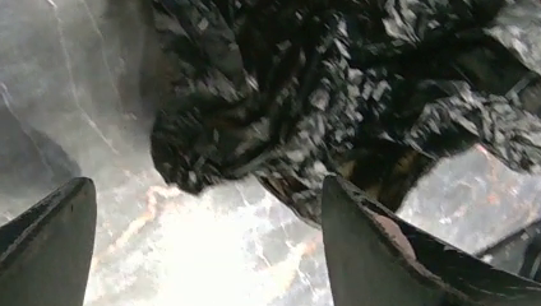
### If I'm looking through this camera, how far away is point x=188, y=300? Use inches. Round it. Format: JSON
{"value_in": 8}

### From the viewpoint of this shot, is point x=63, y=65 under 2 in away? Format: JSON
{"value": false}

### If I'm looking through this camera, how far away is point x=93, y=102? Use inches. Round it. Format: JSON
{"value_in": 6}

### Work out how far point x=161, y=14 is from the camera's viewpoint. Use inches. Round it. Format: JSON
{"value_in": 5}

